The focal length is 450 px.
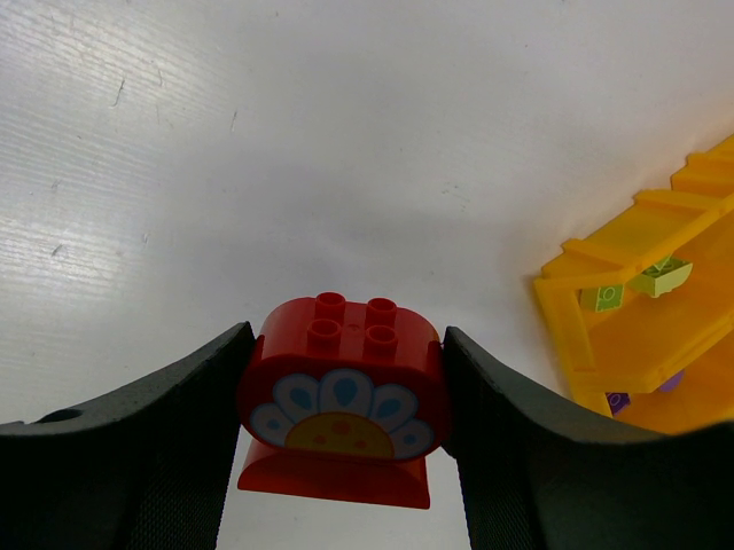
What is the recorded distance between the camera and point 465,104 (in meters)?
0.333

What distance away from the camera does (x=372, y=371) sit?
11.5 cm

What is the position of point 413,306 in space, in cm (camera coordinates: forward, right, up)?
(37.0, 3.9, -2.4)

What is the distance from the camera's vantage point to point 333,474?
0.460 ft

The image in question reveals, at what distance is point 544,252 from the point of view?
0.402m

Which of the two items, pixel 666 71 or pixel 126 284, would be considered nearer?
pixel 126 284

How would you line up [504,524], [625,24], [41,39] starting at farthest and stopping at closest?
[625,24]
[41,39]
[504,524]

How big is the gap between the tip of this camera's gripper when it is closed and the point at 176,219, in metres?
0.188

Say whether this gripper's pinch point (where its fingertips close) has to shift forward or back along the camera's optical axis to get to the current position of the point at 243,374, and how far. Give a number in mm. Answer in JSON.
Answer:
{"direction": "back", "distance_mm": 28}

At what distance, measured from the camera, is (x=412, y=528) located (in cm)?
45.0

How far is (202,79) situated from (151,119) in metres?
0.039

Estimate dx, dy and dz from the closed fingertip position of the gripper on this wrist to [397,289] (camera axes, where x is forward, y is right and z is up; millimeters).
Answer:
(210, 31, 9)

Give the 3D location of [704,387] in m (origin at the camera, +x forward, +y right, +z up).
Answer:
(0.466, 0.357, -0.116)

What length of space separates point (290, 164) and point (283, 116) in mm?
31

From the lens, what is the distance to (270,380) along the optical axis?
11.8cm

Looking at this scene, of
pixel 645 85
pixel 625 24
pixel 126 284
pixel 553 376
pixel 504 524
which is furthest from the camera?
pixel 553 376

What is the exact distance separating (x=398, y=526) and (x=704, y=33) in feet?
1.756

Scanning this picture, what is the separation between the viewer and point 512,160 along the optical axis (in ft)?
1.185

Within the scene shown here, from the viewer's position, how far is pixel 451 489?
1.483ft

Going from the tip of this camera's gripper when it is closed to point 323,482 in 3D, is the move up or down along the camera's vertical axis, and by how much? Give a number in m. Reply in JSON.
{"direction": "down", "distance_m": 0.047}

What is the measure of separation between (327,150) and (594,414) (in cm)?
26.2

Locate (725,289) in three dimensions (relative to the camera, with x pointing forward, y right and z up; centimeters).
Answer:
(41.0, 33.3, -1.1)

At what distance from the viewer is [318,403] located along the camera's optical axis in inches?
4.77

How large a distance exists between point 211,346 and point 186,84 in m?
0.209

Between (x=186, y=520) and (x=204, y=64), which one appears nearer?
(x=186, y=520)

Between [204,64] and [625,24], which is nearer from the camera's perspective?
[204,64]

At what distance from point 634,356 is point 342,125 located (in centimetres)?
32.8
